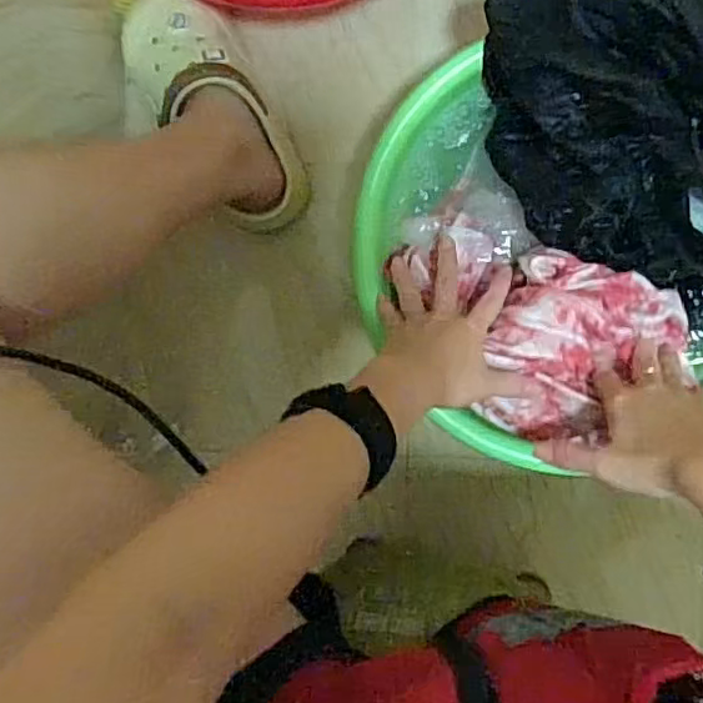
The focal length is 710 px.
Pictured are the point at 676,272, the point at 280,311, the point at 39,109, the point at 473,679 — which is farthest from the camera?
the point at 280,311

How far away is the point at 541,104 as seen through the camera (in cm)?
52.3

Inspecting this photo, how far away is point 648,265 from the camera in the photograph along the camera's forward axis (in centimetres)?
53.2

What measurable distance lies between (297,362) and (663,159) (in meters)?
0.39

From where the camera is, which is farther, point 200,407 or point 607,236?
point 200,407

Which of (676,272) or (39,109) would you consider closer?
(676,272)

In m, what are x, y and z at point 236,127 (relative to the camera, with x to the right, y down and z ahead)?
(-0.103, -0.201, 0.631)

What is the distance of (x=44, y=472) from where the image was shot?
0.36 meters

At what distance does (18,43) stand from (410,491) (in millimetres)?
543

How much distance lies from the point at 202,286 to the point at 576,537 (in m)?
0.44

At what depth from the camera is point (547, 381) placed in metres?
0.52

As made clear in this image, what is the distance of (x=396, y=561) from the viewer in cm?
64.4

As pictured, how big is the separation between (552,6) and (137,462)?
0.42 metres

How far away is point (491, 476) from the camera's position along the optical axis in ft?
2.46

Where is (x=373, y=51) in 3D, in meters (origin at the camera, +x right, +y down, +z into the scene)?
(0.022, -0.299, 0.681)

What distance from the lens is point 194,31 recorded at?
63.1cm

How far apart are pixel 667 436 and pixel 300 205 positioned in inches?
16.19

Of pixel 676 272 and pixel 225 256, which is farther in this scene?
pixel 225 256

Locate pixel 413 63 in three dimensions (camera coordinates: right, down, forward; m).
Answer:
(0.062, -0.288, 0.680)

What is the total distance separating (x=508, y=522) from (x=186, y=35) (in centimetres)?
56.8

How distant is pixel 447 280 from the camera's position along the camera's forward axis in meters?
0.56

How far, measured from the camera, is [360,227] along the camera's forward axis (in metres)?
0.58

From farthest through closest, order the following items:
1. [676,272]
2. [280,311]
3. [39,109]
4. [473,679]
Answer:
[280,311] → [39,109] → [676,272] → [473,679]
